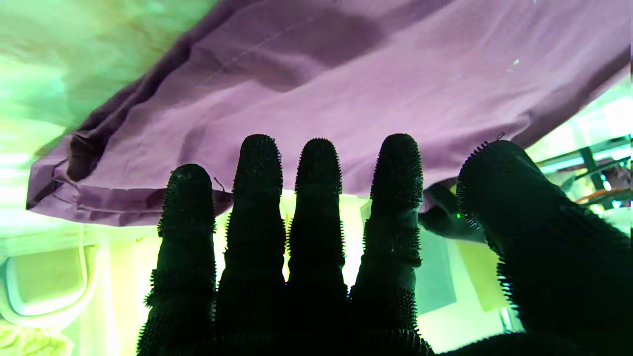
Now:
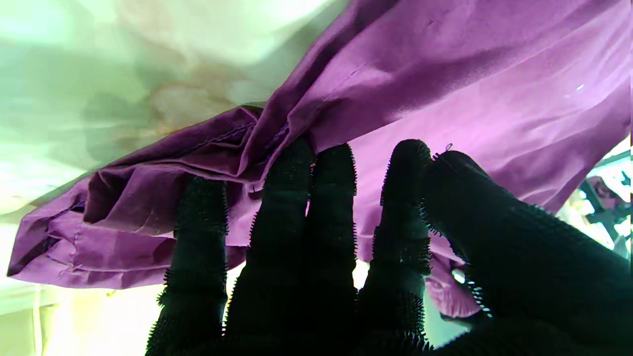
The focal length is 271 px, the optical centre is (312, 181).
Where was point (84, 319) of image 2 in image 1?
[119, 258]
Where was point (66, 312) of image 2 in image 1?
[104, 252]
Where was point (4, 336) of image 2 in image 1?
[58, 267]
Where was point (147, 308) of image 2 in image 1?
hidden
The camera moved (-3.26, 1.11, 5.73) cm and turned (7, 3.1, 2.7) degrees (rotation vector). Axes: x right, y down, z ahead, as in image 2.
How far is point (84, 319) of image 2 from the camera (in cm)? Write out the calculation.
Match in image 1: (119, 258)
Lens distortion: small
Without the rotation = (119, 258) rotated by (-7, -3.1, -2.7) degrees = (91, 310)
Parallax in y = 310 - 319 = -9 px, too small to triangulate
Estimated depth ≈ 43.4 cm
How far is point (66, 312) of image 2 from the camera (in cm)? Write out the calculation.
Match in image 1: (104, 252)
Lens distortion: small
Without the rotation = (104, 252) rotated by (-7, -3.1, -2.7) degrees = (74, 304)
Parallax in x = 74 - 66 = 8 px, too small to triangulate
Estimated depth ≈ 42.4 cm
